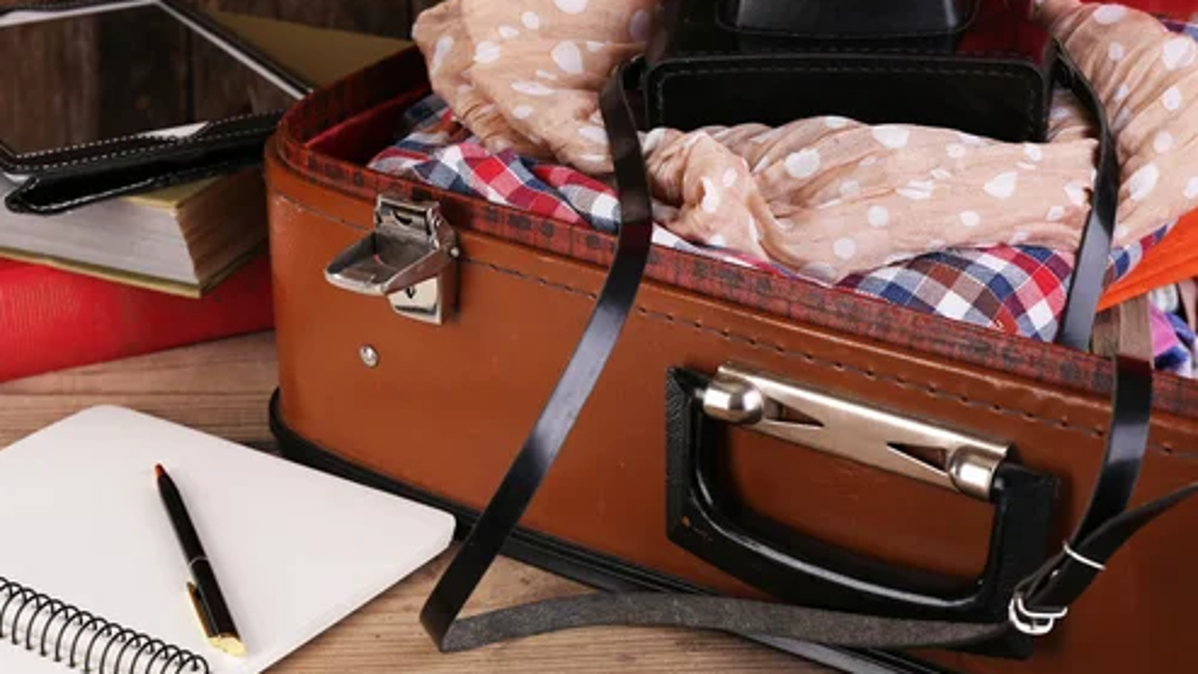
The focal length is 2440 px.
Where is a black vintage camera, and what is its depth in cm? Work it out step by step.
Pixel: (852, 27)
Edges: (668, 23), (1051, 42)
Span in the image = sqrt((1051 - 668)^2 + (42 - 23)^2) = 383 px
Actual span: about 14.1 cm
Distance = focal length * actual span / span in the image = 2440 * 14.1 / 383 = 89.8 cm
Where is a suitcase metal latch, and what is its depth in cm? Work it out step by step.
Pixel: (403, 260)
Edges: (348, 248), (454, 275)
Span in the image = sqrt((454 - 348)^2 + (275 - 248)^2) = 109 px
Actual span: about 4.0 cm
Distance = focal length * actual span / span in the image = 2440 * 4.0 / 109 = 89.5 cm
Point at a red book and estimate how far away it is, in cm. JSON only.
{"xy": [69, 311], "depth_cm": 105.6}
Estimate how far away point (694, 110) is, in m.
0.91
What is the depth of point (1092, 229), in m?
0.86
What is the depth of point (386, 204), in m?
0.89
